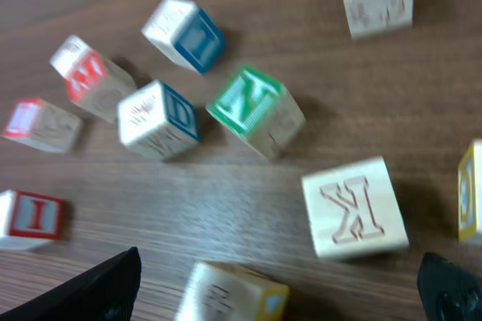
Work out how much the end effector should move sideways and vertically to point at the pale figure cube at (354, 214).
1. 2.5 centimeters to the left; 1.4 centimeters up
2. 2.5 centimeters to the right; 1.4 centimeters up
2
How much lateral travel brings the tool tip in line with the red-lettered cube at (29, 212)?
1. 15.8 centimeters to the left
2. 15.8 centimeters to the right
1
Give the depth of the pale figure cube at (354, 214) relative to the camera.
1. 37.4 centimeters
2. 9.7 centimeters
3. 4.9 centimeters
4. 19.0 centimeters
2
In the direction the gripper is pointing, how far off is the red-lettered cube at (29, 212)?
1. 5.2 centimeters
2. 7.8 centimeters
3. 3.5 centimeters
2
